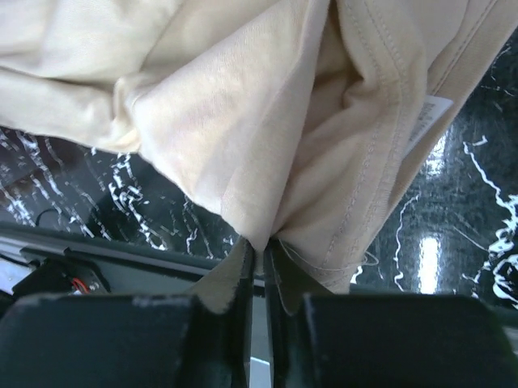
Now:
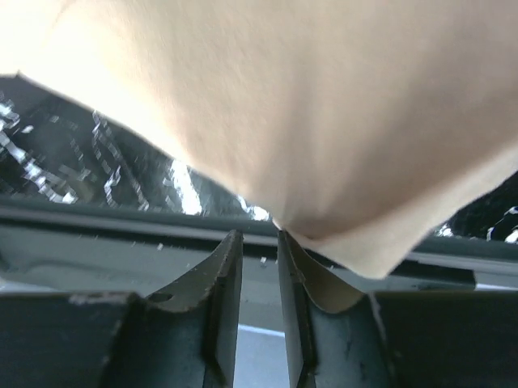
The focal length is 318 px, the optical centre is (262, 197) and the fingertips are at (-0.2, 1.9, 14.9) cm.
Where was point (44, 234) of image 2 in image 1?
[142, 272]
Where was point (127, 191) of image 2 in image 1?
[200, 245]
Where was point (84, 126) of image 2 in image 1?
[179, 202]
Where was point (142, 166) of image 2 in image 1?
[211, 229]
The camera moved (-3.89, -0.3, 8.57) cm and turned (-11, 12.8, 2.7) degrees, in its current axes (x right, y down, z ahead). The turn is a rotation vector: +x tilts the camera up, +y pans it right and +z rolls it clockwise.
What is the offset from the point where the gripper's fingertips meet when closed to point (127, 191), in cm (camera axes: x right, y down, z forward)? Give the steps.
Same point in image 1: (200, 245)
Lens distortion: small
Without the rotation = (200, 245) rotated by (11, -12.8, -2.7) degrees = (124, 189)
Disparity in x = 124 - 127 = -3 px, too small to triangulate
Depth by eye ~ 21.5 cm
Right of the camera = (x - centre x) * depth / focal length = (127 - 262) * 21.5 / 318 = -9.1 cm
Down from the camera = (y - centre y) * depth / focal length = (191 - 197) * 21.5 / 318 = -0.4 cm
Offset = (right, down, depth) - fingertips = (-9.1, -0.4, 21.5) - (-0.2, 1.9, 14.9) = (-8.9, -2.3, 6.6) cm
Between the fingers? no
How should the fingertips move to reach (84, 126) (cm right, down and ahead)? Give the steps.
Same point in image 1: (179, 202)
Lens distortion: small, but the point shifts too little to triangulate reliably
Depth by eye ~ 18.2 cm
Right of the camera = (x - centre x) * depth / focal length = (84 - 262) * 18.2 / 318 = -10.2 cm
Down from the camera = (y - centre y) * depth / focal length = (126 - 197) * 18.2 / 318 = -4.1 cm
Offset = (right, down, depth) - fingertips = (-10.2, -4.1, 18.2) - (-0.2, 1.9, 14.9) = (-10.0, -6.0, 3.3) cm
Between the fingers? no
